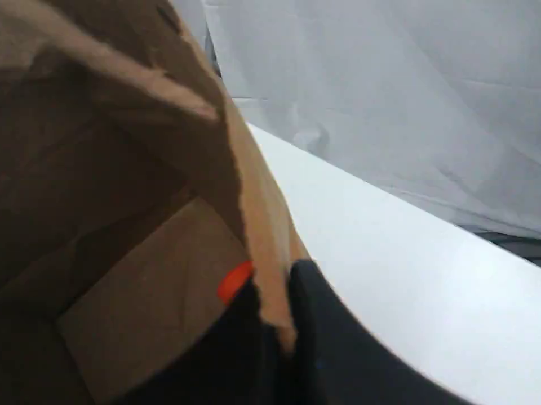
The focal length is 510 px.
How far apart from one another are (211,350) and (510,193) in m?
1.192

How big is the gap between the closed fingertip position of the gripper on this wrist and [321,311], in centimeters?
3.1

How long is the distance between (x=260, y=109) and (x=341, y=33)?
0.388 m

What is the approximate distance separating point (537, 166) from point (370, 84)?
0.430m

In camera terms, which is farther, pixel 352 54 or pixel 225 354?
pixel 352 54

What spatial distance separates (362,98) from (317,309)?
1.264 m

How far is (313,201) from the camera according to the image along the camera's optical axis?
1.500 ft

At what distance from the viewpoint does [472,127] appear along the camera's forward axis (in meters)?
1.201

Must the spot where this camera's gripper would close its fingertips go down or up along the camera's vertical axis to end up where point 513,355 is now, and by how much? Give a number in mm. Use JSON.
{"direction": "down", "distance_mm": 76}

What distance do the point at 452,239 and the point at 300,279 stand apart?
0.321 m

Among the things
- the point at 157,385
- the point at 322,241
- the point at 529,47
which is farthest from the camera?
the point at 529,47

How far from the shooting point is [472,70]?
1121mm

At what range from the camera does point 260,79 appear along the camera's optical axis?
1455 mm

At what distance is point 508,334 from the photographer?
1.138 ft

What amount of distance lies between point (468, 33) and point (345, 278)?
0.867 m

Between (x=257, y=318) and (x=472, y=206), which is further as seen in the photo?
(x=472, y=206)

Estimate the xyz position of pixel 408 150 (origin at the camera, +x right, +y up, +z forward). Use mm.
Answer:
(349, 131, 1288)

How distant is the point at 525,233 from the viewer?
1.073m

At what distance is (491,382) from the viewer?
13.16 inches

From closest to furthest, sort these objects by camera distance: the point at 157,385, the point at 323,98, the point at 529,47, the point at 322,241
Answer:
the point at 157,385 → the point at 322,241 → the point at 529,47 → the point at 323,98

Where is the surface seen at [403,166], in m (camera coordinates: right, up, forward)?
(0.333, 0.091, 1.284)

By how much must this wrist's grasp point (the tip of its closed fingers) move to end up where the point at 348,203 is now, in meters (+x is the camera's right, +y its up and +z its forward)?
(0.063, 0.022, 0.321)

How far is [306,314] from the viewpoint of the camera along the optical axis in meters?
0.091

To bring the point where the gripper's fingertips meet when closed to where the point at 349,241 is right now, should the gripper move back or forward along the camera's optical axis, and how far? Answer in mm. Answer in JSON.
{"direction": "forward", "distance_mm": 301}

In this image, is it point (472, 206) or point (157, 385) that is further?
point (472, 206)

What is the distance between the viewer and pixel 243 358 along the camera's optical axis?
0.248 feet

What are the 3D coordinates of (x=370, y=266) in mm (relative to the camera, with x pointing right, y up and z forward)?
(78, -50, 405)
